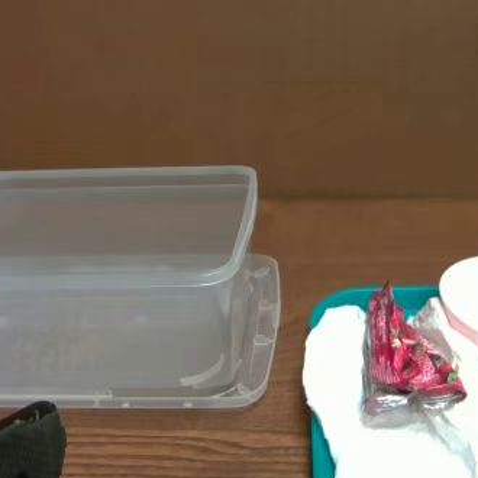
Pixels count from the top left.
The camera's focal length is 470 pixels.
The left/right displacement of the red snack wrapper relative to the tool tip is 7.6 centimeters to the right.
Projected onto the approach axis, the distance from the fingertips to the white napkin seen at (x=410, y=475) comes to 10.5 centimeters.
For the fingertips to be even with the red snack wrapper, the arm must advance 16.6 centimeters.
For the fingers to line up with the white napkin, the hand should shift 6.4 centimeters to the right.
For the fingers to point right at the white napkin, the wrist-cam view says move down.
